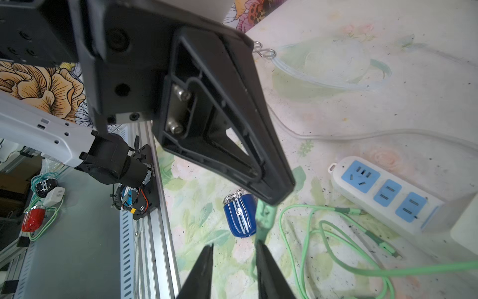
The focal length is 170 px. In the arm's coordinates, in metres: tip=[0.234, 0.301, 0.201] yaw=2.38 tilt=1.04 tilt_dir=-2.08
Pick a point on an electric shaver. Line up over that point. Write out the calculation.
Electric shaver: pixel (239, 217)
Spot straight below the gripper: (285, 258)
Offset right in the image ~ -0.060 m
Offset up in the image ~ 0.052 m
Image right, in the arm's axes = (cos(yaw), sin(yaw)) = (cos(2.38), sin(2.38)) = (-0.724, 0.690)
Image up, in the arm's axes = (-sin(yaw), cos(yaw)) = (-0.690, -0.724)
Move = offset right * image right + offset up * image up = -0.060 * (-0.724, 0.690) + 0.052 * (-0.690, -0.724) = (0.008, -0.079) m
New position = tip + move = (0.234, 0.301) + (0.008, -0.079) = (0.242, 0.222) m
Length of the move = sqrt(0.008**2 + (-0.079)**2) = 0.079 m
Lined up before the move (within 0.02 m)? 0.079 >= 0.02, so no
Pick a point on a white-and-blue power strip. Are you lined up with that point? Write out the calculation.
White-and-blue power strip: pixel (383, 191)
Spot straight below the gripper: (285, 258)
Offset right in the image ~ 0.135 m
Offset up in the image ~ 0.068 m
Image right, in the arm's axes = (cos(yaw), sin(yaw)) = (cos(2.38), sin(2.38)) = (-0.724, 0.690)
Image up, in the arm's axes = (-sin(yaw), cos(yaw)) = (-0.690, -0.724)
Move = offset right * image right + offset up * image up = 0.135 * (-0.724, 0.690) + 0.068 * (-0.690, -0.724) = (-0.145, 0.044) m
New position = tip + move = (0.234, 0.301) + (-0.145, 0.044) = (0.089, 0.345) m
Length of the move = sqrt((-0.145)**2 + 0.044**2) = 0.152 m
Lined up (within 0.02 m)? 0.152 >= 0.02, so no
